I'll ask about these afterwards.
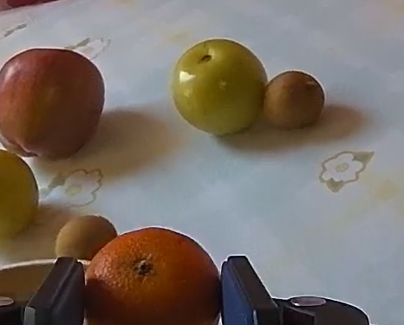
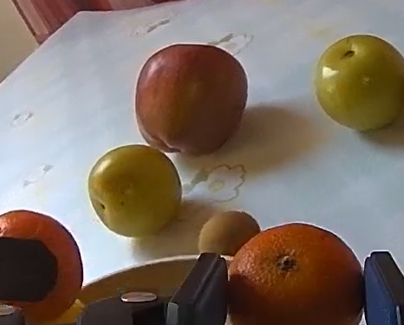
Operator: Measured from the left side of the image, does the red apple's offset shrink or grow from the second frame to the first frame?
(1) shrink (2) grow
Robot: 1
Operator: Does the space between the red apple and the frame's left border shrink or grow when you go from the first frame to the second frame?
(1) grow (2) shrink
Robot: 1
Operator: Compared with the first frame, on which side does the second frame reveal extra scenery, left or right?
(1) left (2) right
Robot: 1
